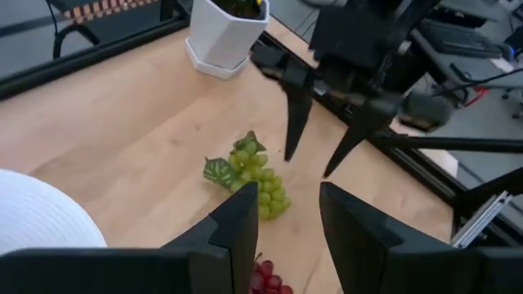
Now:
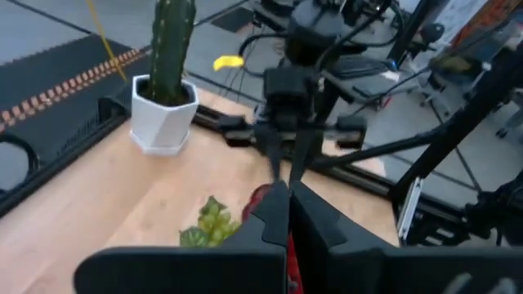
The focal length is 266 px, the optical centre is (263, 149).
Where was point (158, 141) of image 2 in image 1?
[212, 57]
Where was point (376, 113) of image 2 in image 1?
[454, 109]
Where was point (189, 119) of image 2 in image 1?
[251, 42]
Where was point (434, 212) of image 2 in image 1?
[504, 238]
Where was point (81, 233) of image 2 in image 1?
[107, 128]
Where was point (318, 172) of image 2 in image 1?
[377, 148]
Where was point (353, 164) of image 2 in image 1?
[422, 151]
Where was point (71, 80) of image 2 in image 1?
out of view
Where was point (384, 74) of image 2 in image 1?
[495, 61]
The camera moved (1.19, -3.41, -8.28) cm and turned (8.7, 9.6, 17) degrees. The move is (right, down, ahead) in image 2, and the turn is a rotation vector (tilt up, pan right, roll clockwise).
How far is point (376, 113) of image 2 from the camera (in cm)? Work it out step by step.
In image 1: (454, 109)
Lens distortion: small
With the camera's turn undone = (454, 109) rotated by (-8.7, -9.6, -17) degrees = (379, 109)
Disparity in y = 109 − 113 = -4 px, too small to triangulate
Estimated depth ≈ 318.1 cm
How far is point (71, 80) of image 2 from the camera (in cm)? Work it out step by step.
In image 1: out of view, so can't triangulate
Estimated depth ≈ 200.3 cm
